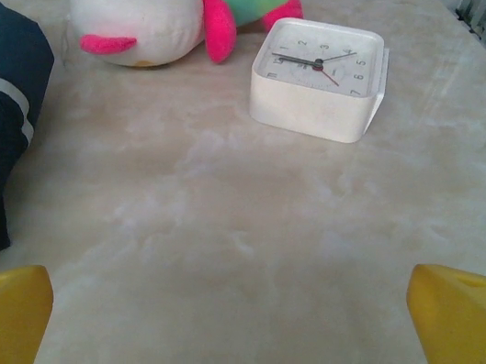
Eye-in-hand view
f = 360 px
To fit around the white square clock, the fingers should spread 8.7 cm.
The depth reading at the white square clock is 25.2 cm.
